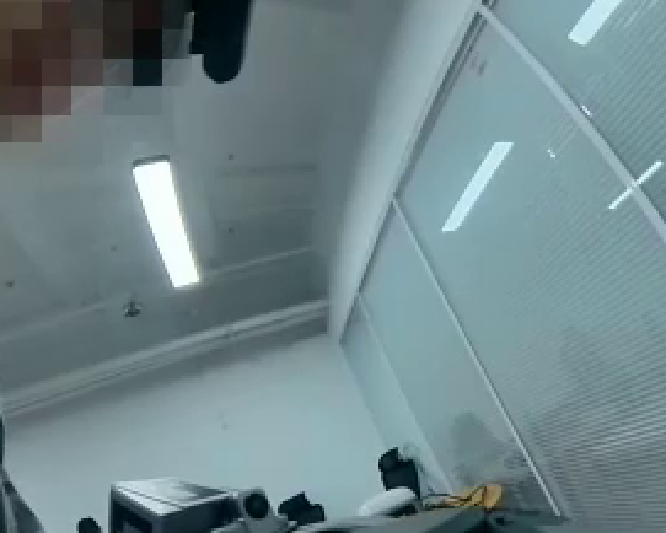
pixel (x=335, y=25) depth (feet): 7.6
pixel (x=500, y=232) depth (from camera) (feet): 4.3
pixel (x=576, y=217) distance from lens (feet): 3.1
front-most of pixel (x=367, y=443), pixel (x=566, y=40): pixel (x=566, y=40)
